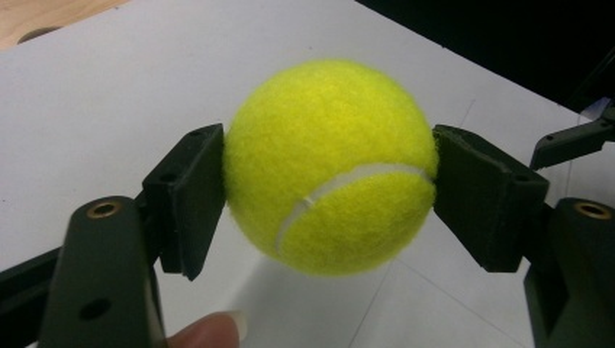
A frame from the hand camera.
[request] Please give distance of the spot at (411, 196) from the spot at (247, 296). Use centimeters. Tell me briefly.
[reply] Around 11.7 centimetres.
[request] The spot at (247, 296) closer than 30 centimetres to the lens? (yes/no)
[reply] yes
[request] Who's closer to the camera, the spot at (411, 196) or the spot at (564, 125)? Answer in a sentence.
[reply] The spot at (411, 196) is closer.
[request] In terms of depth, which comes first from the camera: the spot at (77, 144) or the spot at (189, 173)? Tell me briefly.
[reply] The spot at (189, 173), it seems.
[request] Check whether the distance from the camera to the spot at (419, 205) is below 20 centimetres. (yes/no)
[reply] yes
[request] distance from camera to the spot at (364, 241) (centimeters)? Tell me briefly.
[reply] Depth: 7.1 centimetres.
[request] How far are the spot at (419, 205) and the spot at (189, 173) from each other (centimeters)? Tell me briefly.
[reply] About 5.6 centimetres.
